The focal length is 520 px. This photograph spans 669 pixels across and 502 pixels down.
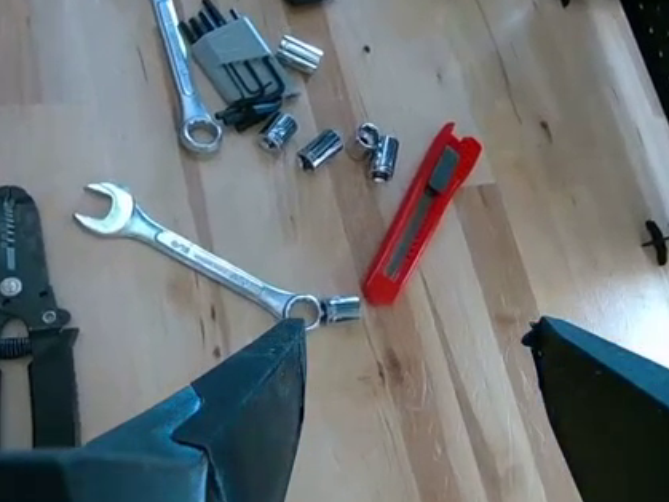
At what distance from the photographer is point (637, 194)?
0.435 metres

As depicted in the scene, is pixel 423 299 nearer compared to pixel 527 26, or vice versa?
pixel 423 299

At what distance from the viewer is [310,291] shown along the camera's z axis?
0.308 metres

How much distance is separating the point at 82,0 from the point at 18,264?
0.159 metres

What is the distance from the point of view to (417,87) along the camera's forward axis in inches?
14.85

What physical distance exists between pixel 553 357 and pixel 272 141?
249 millimetres

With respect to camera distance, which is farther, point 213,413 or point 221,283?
point 221,283

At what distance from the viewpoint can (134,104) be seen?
11.86 inches

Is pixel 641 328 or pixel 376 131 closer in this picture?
pixel 376 131

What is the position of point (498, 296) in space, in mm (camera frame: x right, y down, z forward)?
(115, 32, 353)

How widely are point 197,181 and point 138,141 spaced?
38 mm

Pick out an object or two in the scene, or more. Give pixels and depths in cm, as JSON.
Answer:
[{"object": "silver wrench", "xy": [201, 258], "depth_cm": 28.8}]

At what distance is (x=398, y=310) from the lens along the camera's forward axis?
324 mm

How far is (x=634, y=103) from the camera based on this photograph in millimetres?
467

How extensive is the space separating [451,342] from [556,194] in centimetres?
16.2

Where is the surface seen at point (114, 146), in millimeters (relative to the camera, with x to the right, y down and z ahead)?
(-119, -57, 291)

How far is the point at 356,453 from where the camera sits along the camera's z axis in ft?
0.955

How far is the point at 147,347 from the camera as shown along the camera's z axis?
27.0 centimetres
